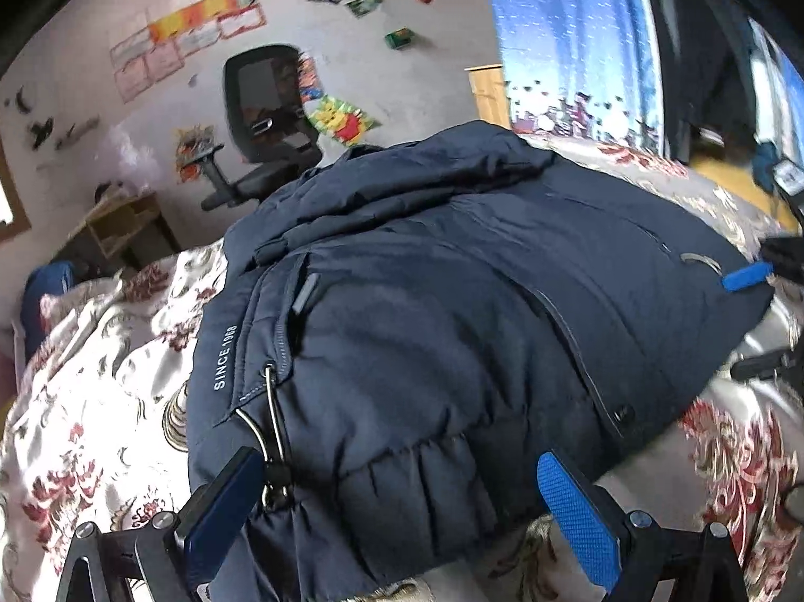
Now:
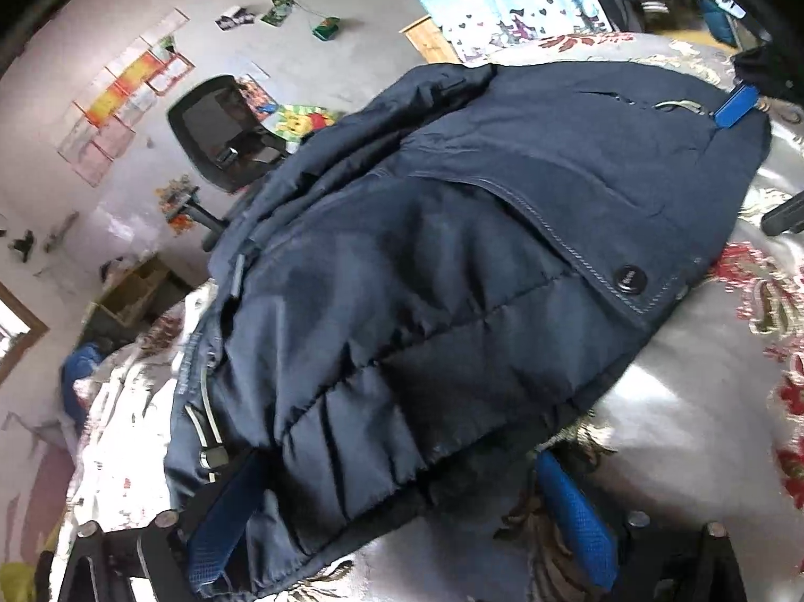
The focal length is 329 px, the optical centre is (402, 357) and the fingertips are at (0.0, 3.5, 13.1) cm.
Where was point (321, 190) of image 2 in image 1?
[369, 218]
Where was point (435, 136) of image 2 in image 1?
[489, 210]
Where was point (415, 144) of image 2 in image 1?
[466, 208]
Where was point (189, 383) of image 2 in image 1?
[232, 383]
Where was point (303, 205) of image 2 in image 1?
[349, 226]
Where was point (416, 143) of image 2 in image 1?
[468, 208]
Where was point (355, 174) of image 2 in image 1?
[402, 214]
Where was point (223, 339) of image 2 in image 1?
[292, 357]
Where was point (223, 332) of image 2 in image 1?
[291, 349]
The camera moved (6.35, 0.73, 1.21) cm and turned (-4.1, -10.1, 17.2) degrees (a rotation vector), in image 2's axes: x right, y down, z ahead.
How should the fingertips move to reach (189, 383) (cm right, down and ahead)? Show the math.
Match in image 1: (232, 383)
Lens distortion: too large to triangulate
Estimated depth ≈ 14.2 cm
Right of the camera ≈ -10.9 cm
Down from the camera ≈ 1.3 cm
From the fingertips = (right, down, depth) − fingertips = (-10.9, 1.3, 14.2) − (0.0, 3.5, 13.1) = (-10.9, -2.2, 1.1) cm
Is that point where the fingertips would close? no
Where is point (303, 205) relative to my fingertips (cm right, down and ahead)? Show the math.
Match in image 1: (349, 226)
Lens distortion: too large to triangulate
Estimated depth ≈ 26.4 cm
Right of the camera ≈ -9.0 cm
Down from the camera ≈ -13.8 cm
From the fingertips = (right, down, depth) − fingertips = (-9.0, -13.8, 26.4) − (0.0, 3.5, 13.1) = (-9.0, -17.3, 13.3) cm
Is that point where the fingertips would close? no
